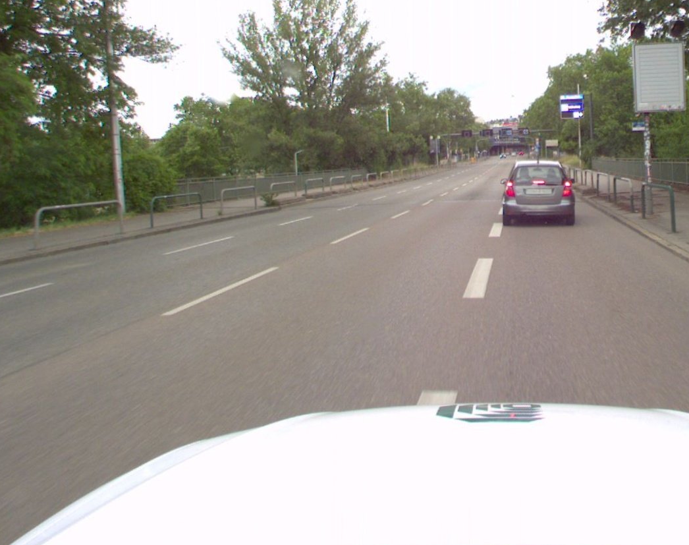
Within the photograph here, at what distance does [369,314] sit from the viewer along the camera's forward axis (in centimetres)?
688

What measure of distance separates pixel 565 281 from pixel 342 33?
5199 centimetres

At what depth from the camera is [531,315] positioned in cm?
627

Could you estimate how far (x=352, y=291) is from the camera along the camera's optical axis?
26.0 feet

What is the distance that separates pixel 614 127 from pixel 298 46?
98.5 ft

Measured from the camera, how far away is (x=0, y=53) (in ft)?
76.8

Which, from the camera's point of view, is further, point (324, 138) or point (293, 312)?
point (324, 138)

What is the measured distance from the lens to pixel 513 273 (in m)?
8.50

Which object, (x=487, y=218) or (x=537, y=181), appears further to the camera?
(x=487, y=218)

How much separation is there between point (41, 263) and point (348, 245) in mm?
5931

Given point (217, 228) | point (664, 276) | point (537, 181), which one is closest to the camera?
point (664, 276)

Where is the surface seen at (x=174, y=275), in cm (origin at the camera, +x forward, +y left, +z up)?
(1028, 238, 3)

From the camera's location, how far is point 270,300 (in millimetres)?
7809

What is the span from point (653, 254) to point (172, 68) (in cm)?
2714

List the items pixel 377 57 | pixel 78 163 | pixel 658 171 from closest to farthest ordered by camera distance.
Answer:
pixel 78 163, pixel 658 171, pixel 377 57

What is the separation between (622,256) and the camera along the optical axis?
30.8 ft

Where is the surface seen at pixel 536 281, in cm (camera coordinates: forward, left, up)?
(786, -244, -14)

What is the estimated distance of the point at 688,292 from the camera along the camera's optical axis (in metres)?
6.74

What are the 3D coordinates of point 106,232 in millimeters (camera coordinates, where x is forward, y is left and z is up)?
(18917, 6117, 1189)

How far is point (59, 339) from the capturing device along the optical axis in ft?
22.1

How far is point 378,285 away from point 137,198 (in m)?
20.3

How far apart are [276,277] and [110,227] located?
12.7 meters

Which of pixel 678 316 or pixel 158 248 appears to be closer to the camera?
pixel 678 316
